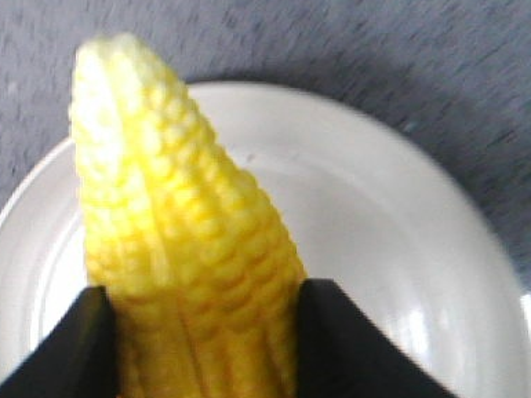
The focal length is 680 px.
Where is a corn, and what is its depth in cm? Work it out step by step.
Position in the image: (189, 248)
Endpoints: (107, 288), (301, 266)
Size in pixels = sqrt((301 - 107)^2 + (288 - 266)^2) = 195 px
True size ≈ 3.5 cm
Depth = focal length * true size / size in pixels = 680 * 3.5 / 195 = 12.2 cm
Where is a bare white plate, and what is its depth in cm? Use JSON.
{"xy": [379, 222], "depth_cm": 23.7}
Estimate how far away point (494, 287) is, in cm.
21.8
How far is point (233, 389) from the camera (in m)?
0.116
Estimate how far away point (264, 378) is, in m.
0.117
